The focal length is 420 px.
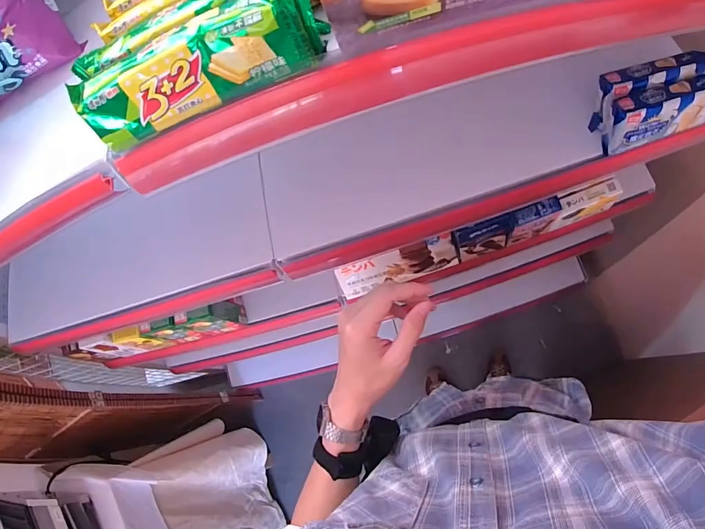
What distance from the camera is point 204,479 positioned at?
107.1 centimetres

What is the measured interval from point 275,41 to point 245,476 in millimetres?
1458

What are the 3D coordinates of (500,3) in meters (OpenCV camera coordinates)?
(0.081, -0.150, 0.197)

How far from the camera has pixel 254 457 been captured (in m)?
1.35

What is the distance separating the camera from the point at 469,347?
1.50 metres

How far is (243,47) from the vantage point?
197 millimetres

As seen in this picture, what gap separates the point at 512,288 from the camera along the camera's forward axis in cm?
135.3

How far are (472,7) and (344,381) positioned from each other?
330 mm

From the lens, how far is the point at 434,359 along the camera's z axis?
154.6 cm

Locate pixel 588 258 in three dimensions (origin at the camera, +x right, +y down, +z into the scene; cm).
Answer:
(83.9, 0.1, 133.8)

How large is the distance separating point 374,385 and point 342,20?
30.2 centimetres

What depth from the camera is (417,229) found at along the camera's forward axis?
52.6 cm

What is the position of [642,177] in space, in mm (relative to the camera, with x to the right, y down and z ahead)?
(572, -157, 677)

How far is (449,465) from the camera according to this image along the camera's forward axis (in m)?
0.34

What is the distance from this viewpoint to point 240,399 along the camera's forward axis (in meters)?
1.66
